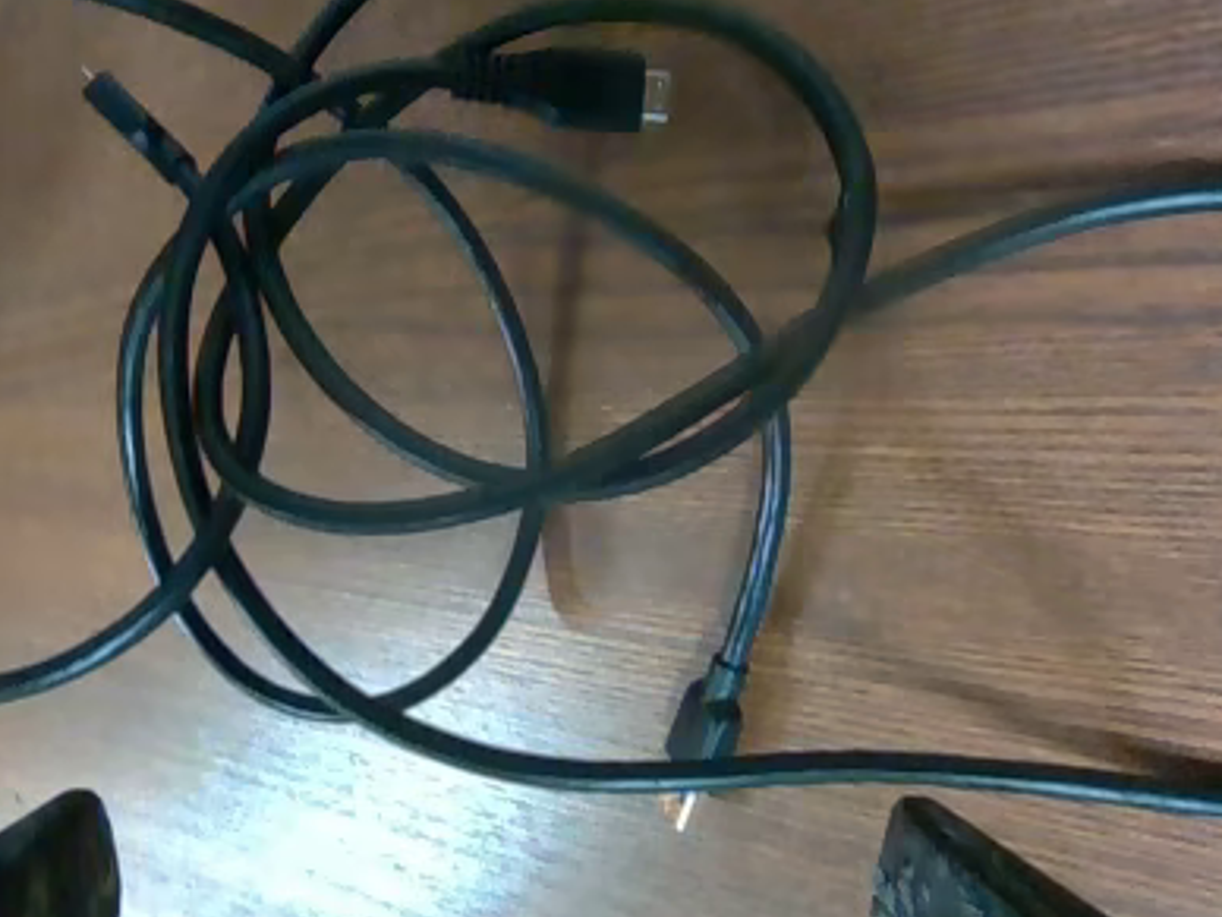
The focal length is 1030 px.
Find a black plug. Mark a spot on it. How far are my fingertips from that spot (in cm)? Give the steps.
Where the fingertips would meet: at (489, 869), depth ≈ 9.5 cm
Black plug: at (587, 89), depth ≈ 21.2 cm
Forward = object depth − fingertip depth = 21.2 − 9.5 = 11.7 cm
Right of the fingertips ≈ 2.0 cm
Down from the fingertips ≈ -11.9 cm
Distance = √(forward² + right² + down²) = √(11.7² + 2.0² + (-11.9)²) = 16.8 cm
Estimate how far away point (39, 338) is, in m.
0.40
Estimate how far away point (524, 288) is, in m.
0.25
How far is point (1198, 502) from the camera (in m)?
0.17
